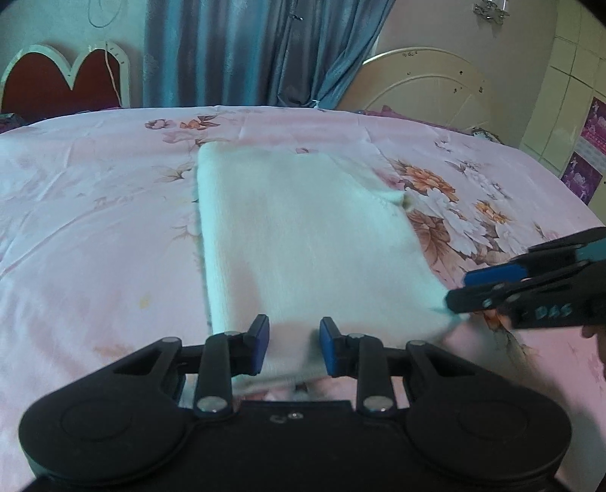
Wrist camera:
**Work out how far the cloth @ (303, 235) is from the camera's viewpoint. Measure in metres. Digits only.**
0.208

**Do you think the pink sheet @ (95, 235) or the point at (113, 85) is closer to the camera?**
pink sheet @ (95, 235)

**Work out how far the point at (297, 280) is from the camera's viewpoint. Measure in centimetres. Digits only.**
18.3

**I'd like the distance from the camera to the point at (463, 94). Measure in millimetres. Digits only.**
1582

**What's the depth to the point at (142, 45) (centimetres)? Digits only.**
101.7

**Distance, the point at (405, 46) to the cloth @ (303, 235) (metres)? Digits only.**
1.852

